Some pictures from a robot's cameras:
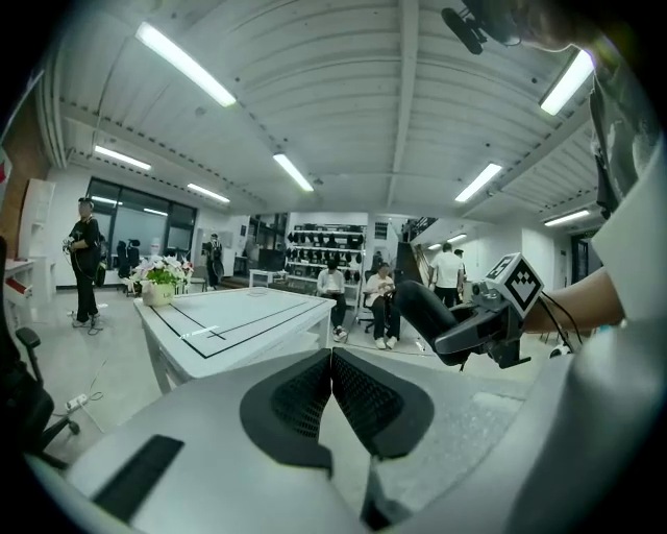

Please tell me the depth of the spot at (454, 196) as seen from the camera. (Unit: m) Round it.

2.8 m

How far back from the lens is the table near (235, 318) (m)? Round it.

0.5 m

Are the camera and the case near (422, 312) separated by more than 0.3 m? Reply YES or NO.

NO

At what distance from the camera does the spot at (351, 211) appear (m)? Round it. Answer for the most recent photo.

4.1 m

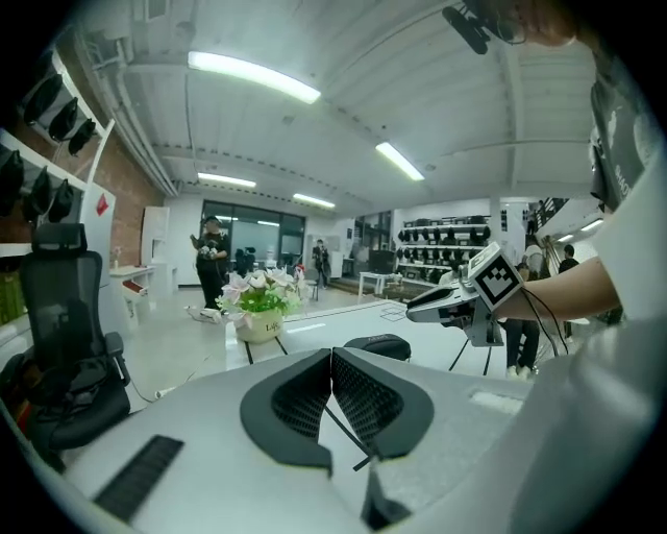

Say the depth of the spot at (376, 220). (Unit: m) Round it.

4.9 m

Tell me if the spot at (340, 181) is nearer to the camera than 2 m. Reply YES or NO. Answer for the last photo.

NO

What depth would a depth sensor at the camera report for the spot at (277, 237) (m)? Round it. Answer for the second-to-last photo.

4.7 m

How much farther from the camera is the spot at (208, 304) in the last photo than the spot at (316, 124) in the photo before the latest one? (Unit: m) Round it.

0.4 m

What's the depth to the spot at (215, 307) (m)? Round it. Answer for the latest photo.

2.1 m

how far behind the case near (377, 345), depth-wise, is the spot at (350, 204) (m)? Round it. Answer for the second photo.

4.3 m

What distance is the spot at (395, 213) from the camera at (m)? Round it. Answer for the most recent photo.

4.4 m

